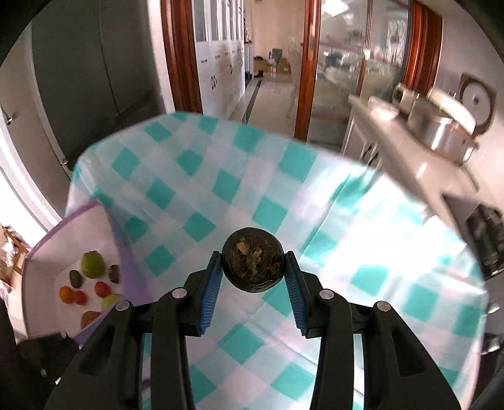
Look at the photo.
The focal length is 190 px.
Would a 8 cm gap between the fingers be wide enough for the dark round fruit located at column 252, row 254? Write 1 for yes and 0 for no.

1

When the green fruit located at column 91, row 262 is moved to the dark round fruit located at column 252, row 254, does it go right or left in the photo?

right

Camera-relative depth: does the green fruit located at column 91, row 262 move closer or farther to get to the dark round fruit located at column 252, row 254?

closer

